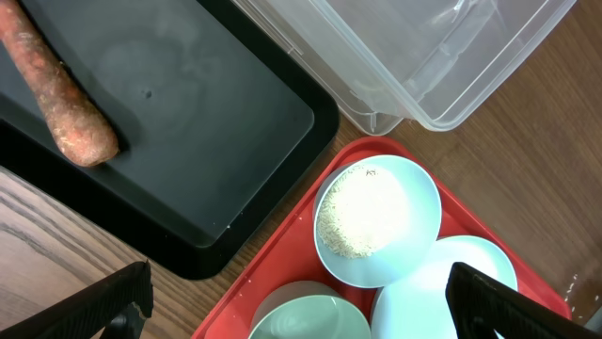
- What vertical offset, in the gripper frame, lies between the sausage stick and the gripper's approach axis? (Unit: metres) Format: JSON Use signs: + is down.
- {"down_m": -0.003}
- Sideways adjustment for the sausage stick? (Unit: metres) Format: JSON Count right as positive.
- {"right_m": -0.153}
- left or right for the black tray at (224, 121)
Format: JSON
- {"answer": "left"}
